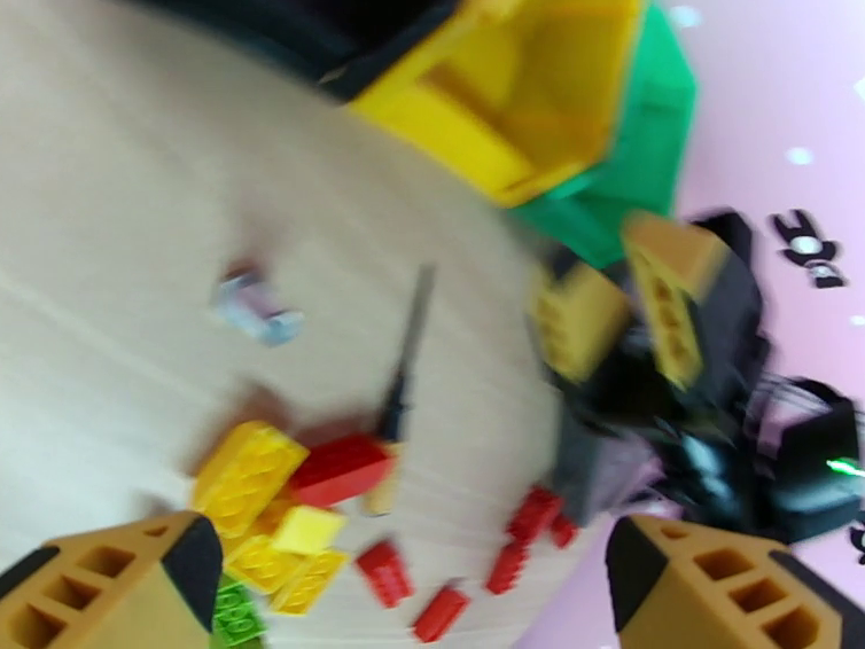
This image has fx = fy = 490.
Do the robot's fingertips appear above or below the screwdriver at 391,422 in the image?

below

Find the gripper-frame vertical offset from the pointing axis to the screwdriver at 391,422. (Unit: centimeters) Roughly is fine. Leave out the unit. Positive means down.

11

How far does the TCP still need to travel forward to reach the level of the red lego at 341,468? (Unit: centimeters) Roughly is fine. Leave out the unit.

13

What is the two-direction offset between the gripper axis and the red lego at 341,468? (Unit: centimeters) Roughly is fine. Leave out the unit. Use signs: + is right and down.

[-4, 11]

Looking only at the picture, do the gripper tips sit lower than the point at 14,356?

yes

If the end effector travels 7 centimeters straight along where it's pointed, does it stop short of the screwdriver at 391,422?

yes

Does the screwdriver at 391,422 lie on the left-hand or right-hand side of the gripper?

left

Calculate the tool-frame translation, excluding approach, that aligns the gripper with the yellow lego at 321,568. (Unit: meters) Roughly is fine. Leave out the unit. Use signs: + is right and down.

[-0.06, 0.19]

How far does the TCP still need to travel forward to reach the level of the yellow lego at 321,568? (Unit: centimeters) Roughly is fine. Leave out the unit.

11

